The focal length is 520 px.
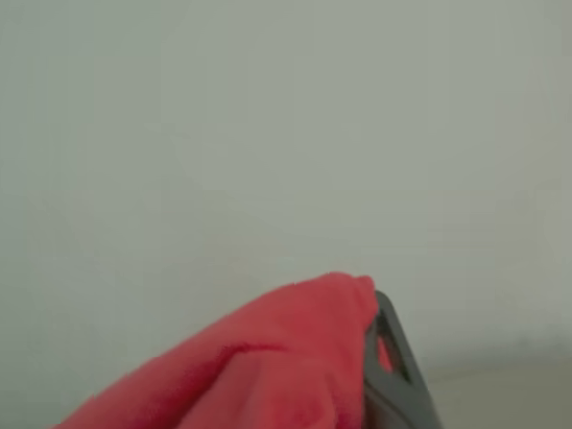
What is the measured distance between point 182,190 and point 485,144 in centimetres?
28.8

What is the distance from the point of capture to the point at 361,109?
42.4 centimetres

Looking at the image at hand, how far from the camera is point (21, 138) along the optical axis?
35.3 centimetres

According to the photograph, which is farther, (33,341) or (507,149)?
(507,149)

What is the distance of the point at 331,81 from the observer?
1.333 ft

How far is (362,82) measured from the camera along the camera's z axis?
1.359ft

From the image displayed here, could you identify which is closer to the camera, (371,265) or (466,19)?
(466,19)

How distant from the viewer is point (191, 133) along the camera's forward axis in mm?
388

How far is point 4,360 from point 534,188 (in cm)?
52.6

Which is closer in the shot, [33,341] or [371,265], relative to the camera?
[33,341]

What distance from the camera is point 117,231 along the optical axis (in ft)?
1.320

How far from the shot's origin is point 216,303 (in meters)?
0.463

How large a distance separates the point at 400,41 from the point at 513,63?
122 mm

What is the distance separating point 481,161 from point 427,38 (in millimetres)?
141

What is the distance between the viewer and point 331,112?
16.43 inches

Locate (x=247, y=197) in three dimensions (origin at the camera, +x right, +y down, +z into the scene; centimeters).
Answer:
(-3.1, -1.3, 42.6)

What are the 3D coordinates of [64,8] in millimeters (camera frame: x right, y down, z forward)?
(-129, -119, 331)

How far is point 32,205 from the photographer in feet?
1.226

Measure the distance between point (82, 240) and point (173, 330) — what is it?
115 mm

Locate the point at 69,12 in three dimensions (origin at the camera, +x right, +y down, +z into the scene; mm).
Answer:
(-127, -118, 333)

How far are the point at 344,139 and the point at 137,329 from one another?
0.238 metres

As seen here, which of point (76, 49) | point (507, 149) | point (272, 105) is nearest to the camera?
point (76, 49)

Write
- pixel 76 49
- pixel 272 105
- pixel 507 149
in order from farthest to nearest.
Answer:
pixel 507 149 → pixel 272 105 → pixel 76 49
